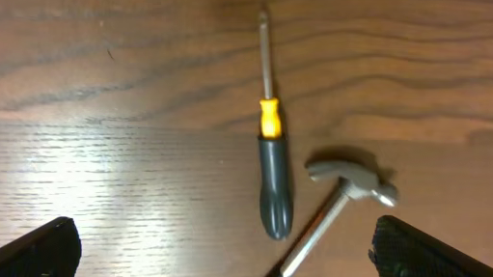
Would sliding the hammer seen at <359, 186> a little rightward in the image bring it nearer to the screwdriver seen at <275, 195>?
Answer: No.
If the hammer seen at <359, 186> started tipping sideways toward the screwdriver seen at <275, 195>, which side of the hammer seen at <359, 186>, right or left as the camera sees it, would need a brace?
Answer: Left.
